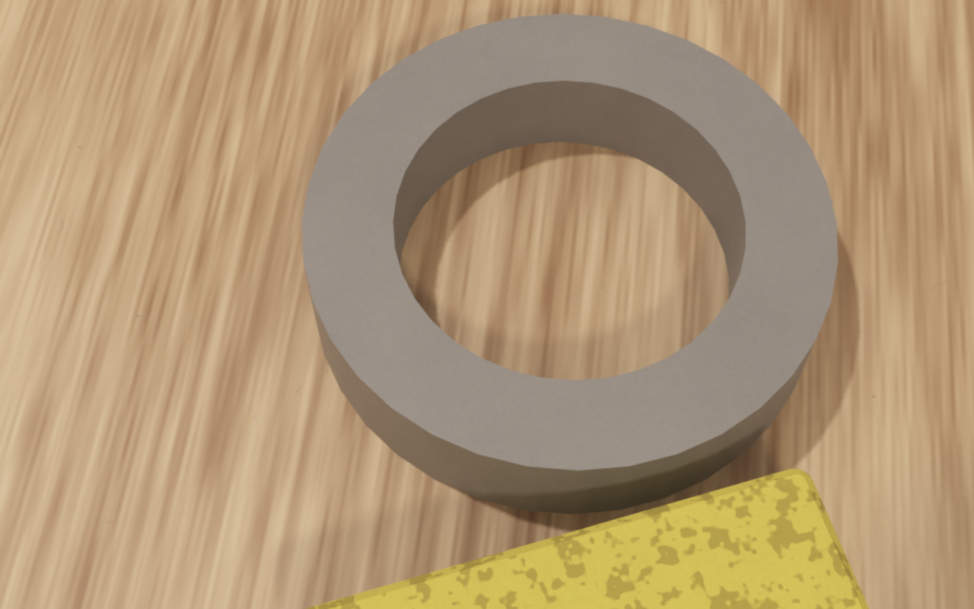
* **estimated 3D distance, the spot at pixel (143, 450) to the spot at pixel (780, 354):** 0.137 metres
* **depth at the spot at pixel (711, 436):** 0.286 metres
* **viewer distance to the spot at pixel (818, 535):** 0.270 metres
